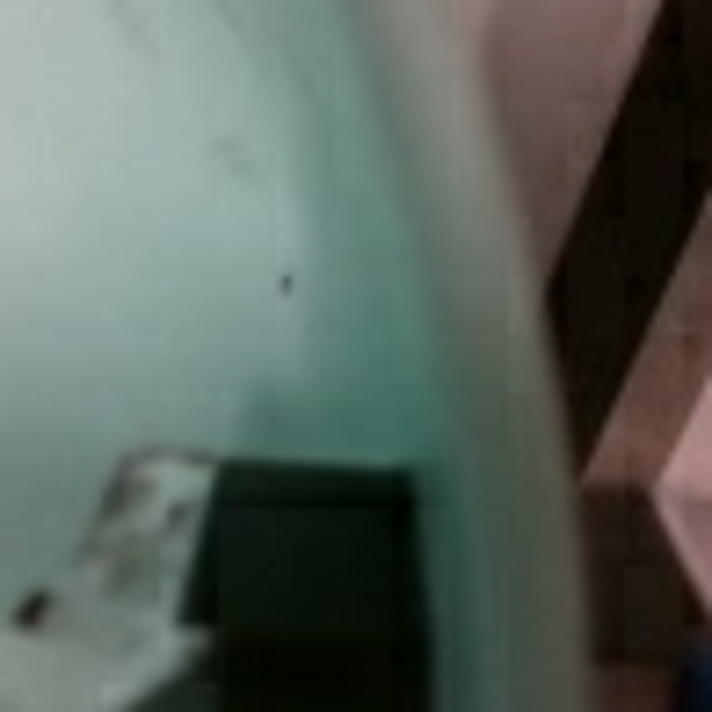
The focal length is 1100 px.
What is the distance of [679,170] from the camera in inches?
6.47

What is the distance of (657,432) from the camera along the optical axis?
178mm

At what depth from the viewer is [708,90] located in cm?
16.0

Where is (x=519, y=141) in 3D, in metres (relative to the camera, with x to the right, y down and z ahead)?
(0.027, -0.035, 0.180)

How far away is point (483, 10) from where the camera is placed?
182 mm

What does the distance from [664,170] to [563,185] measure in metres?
0.017

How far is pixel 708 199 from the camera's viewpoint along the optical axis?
0.538 feet

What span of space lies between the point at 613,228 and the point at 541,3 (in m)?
0.038

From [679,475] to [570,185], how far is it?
0.091m

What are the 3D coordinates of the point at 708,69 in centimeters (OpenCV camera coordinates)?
(5.1, -4.1, 15.9)

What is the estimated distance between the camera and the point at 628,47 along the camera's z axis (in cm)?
17.1

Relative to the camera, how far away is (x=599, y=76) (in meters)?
0.173

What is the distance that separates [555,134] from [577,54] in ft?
0.041

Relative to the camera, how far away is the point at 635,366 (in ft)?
0.572

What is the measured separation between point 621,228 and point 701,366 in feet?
0.084

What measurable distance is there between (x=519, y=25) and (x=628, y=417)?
66 millimetres

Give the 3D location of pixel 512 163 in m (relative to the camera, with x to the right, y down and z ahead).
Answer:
(0.026, -0.032, 0.181)

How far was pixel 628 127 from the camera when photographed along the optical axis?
0.546 feet
